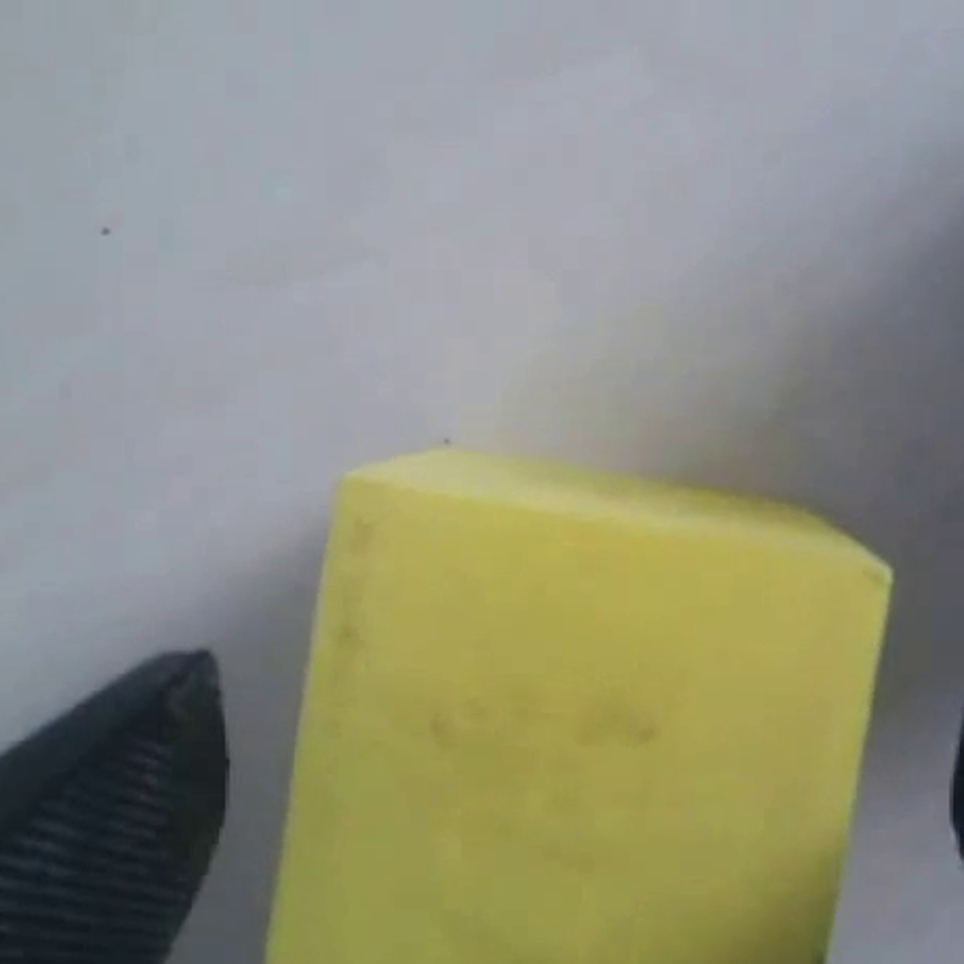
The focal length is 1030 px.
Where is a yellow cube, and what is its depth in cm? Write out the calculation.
Pixel: (584, 725)
Edges: (304, 720), (853, 802)
Apparent size = sqrt((853 - 304)**2 + (802 - 720)**2) = 555 px
True size ~ 5.8 cm
Depth = focal length * true size / apparent size = 1030 * 5.8 / 555 = 10.8 cm
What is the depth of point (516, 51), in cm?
16.4
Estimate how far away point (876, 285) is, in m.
0.163
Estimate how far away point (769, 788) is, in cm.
10.7
